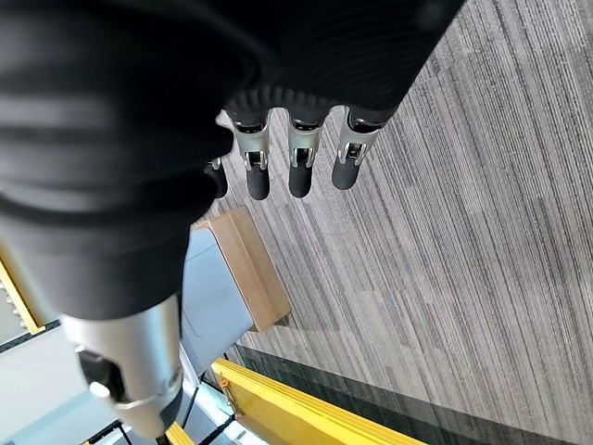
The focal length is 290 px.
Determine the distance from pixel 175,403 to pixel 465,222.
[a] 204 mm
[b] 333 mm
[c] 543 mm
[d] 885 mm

c

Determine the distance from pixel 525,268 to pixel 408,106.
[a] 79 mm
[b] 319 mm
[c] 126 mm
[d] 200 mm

b

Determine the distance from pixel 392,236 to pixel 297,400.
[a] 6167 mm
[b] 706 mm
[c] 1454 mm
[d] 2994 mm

b

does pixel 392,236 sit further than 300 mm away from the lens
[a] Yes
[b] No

a

